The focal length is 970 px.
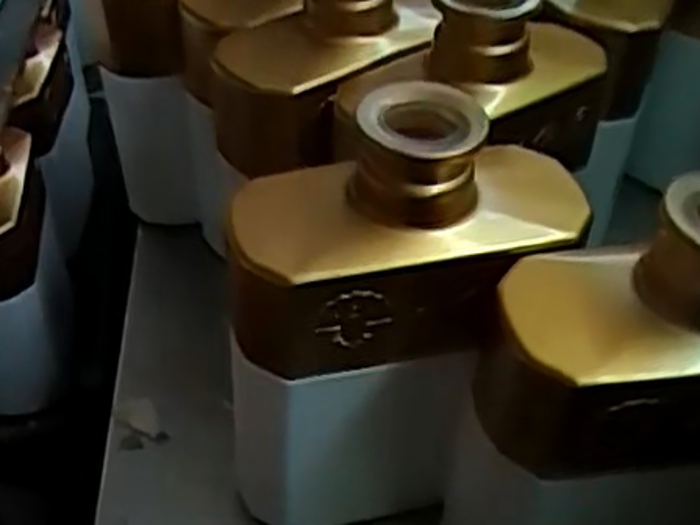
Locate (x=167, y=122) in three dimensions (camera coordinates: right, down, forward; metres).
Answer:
(-0.087, -0.066, 0.461)

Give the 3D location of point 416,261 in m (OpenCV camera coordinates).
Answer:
(0.019, 0.000, 0.284)

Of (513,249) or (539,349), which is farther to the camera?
(513,249)

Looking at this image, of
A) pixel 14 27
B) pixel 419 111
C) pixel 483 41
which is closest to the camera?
pixel 419 111

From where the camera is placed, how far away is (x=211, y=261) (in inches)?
18.97

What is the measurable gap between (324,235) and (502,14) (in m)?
0.096

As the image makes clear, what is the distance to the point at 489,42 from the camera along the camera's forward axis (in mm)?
327

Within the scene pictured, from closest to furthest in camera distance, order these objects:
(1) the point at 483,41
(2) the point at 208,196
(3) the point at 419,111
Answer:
(3) the point at 419,111
(1) the point at 483,41
(2) the point at 208,196

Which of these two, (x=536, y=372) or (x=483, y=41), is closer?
(x=536, y=372)

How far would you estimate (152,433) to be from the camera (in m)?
0.405

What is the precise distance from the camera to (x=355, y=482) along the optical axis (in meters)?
0.361

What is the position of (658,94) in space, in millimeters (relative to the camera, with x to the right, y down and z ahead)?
(150, -81, 484)

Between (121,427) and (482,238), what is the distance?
0.639 ft

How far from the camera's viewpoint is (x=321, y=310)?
28.7 centimetres

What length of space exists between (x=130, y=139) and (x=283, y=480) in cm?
21.2

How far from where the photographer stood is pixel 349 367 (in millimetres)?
307

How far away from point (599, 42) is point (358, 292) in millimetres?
151

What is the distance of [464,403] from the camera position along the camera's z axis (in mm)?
330

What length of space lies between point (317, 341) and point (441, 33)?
115 mm

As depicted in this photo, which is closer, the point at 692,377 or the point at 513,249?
the point at 692,377

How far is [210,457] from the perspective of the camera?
388mm

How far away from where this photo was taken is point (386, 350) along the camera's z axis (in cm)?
30.4
